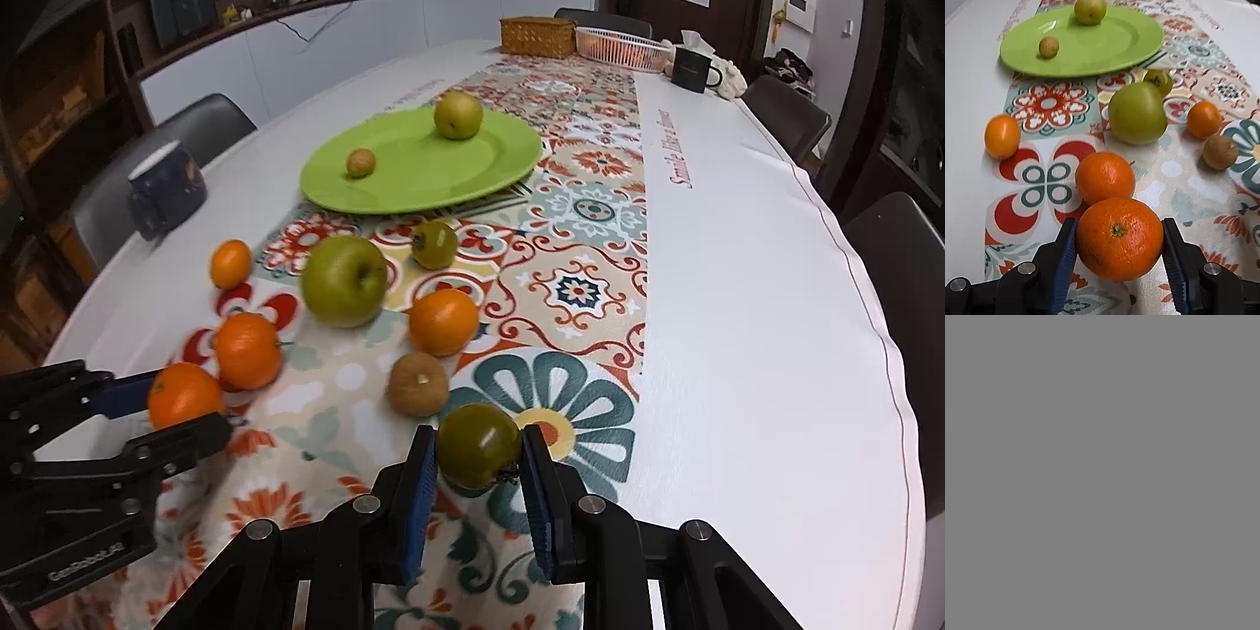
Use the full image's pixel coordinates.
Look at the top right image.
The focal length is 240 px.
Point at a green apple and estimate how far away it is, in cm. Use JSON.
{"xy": [1136, 113], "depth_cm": 16.8}
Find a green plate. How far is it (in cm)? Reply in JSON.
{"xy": [1121, 43], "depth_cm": 28.9}
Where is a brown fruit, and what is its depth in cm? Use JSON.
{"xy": [1220, 152], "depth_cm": 17.2}
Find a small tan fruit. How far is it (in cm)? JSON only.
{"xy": [1048, 46], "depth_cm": 25.2}
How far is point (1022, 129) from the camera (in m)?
0.21
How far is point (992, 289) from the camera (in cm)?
6.6
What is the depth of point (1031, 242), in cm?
15.2
